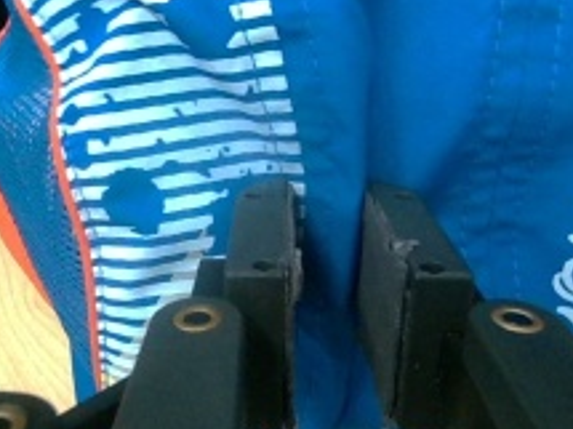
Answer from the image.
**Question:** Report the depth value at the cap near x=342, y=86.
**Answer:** Roughly 4.0 in.

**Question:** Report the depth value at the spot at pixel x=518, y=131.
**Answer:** Roughly 4.6 in.

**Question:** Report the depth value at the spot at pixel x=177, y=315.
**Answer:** Roughly 2.9 in.

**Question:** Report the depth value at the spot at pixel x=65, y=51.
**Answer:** Roughly 4.3 in.

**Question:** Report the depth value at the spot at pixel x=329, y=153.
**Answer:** Roughly 4.2 in.

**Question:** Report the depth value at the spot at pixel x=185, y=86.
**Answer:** Roughly 4.1 in.

